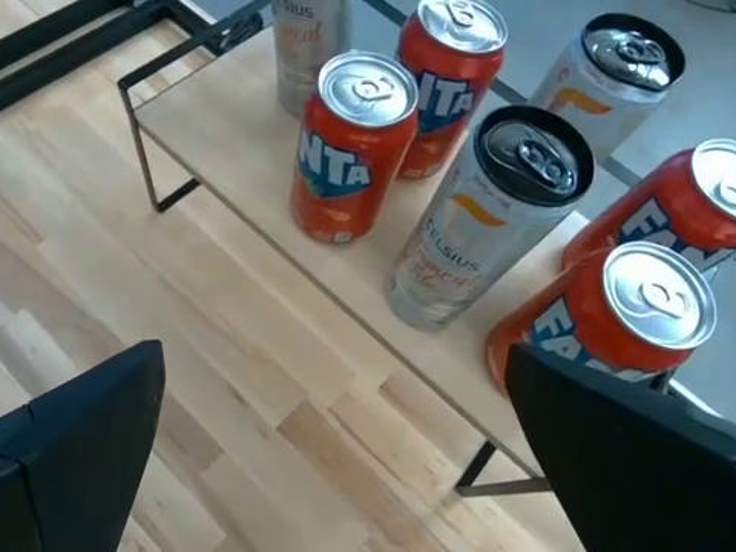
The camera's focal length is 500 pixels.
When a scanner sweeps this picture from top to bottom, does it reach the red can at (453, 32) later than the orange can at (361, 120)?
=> no
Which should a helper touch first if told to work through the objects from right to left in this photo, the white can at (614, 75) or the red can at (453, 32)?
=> the white can
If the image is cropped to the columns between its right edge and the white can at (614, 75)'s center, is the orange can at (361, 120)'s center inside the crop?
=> no
